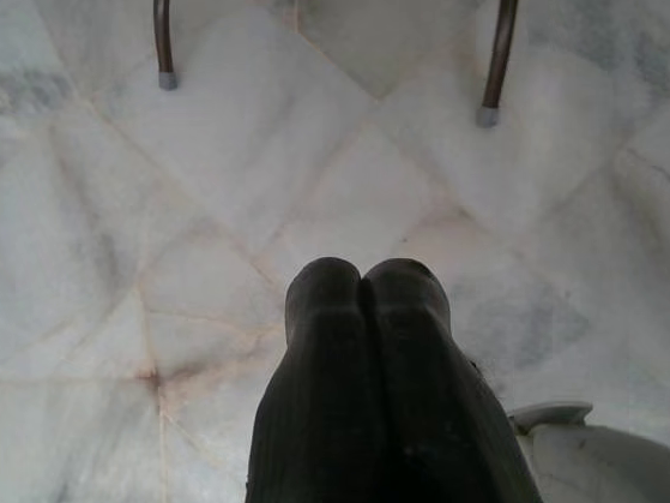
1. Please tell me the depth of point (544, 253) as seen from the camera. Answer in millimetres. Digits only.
621
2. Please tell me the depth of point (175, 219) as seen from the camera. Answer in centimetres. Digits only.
68.3
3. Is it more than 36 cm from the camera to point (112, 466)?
yes
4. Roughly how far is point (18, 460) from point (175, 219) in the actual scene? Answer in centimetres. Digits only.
40.0
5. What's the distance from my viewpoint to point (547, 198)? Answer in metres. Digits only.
0.629
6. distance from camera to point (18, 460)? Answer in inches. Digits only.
26.3
